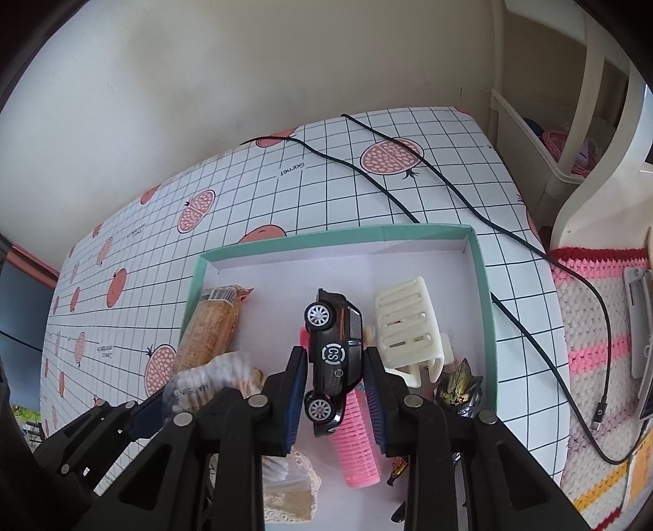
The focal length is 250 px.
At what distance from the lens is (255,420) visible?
65 millimetres

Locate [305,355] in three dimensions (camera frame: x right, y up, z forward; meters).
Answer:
(-0.011, -0.032, 0.107)

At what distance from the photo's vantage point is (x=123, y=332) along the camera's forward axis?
0.25 m

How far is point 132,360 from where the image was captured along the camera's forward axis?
0.762 feet

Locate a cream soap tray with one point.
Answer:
(408, 326)

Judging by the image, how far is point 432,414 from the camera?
64 millimetres

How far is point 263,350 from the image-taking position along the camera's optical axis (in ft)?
0.65

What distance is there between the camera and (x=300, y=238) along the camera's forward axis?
0.20 m

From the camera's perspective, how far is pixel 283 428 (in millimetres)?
65

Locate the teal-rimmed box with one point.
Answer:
(485,302)

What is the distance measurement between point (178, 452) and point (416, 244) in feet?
0.64

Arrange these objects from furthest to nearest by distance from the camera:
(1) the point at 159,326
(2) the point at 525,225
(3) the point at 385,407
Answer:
(1) the point at 159,326 > (2) the point at 525,225 > (3) the point at 385,407

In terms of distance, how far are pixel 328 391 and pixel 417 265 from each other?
130 mm

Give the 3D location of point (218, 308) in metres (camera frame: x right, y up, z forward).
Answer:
(-0.088, -0.020, 0.184)

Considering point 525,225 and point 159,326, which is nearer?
point 525,225

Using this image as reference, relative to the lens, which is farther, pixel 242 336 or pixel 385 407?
pixel 242 336

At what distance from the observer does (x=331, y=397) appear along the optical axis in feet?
0.32

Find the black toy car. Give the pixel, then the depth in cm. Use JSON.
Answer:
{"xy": [335, 361], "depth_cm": 10.0}

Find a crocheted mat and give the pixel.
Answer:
(591, 326)

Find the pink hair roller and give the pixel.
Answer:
[357,439]

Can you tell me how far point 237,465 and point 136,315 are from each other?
0.32 meters
